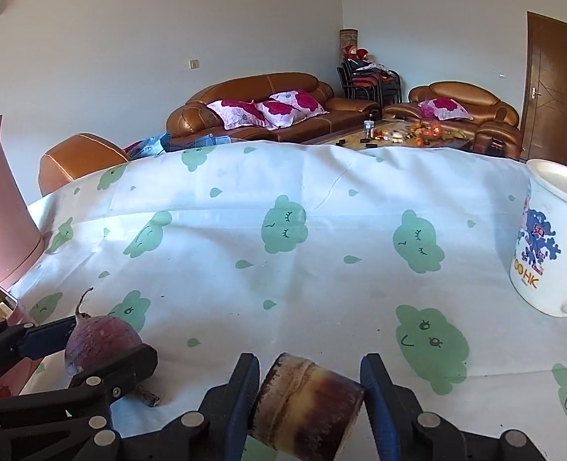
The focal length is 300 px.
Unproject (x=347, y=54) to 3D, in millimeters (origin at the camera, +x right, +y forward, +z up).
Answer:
(805, 3629, 2483)

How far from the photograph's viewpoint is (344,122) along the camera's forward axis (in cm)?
277.4

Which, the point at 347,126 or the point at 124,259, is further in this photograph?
the point at 347,126

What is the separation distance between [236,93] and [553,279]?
288.5cm

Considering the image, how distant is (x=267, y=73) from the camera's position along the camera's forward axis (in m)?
3.15

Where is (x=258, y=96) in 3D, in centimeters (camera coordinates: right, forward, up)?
(-26.2, 274.7, 131.0)

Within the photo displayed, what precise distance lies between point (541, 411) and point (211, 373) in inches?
7.69

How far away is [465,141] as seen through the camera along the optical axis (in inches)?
72.72

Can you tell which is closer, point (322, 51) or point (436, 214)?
point (436, 214)

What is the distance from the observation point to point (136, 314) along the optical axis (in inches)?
8.13

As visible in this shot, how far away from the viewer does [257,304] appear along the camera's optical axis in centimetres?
20.0

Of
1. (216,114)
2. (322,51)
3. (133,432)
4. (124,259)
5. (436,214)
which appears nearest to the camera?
(133,432)

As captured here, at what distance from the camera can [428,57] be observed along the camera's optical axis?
10.529 feet

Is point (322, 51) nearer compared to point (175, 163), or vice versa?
point (175, 163)

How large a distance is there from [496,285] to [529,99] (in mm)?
4075

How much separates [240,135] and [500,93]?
3235 millimetres

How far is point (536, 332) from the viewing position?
0.478ft

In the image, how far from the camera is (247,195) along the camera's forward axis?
12.08 inches

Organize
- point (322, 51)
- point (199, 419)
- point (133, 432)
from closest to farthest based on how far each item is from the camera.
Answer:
point (199, 419), point (133, 432), point (322, 51)

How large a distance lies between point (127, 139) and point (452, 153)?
8.532ft

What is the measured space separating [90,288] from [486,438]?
0.31 m

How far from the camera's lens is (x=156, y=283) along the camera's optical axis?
0.780 ft

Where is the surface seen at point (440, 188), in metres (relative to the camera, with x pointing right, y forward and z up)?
(0.146, 0.258, 0.045)
